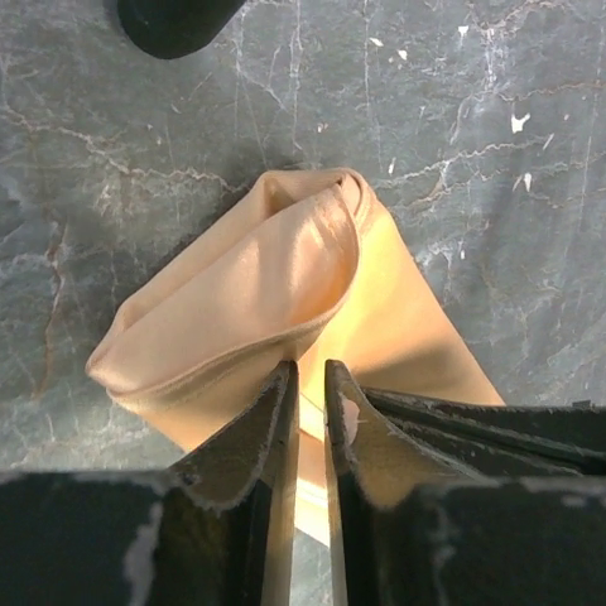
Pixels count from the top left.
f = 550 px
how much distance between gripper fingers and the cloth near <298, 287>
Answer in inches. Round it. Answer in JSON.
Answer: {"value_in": 1}
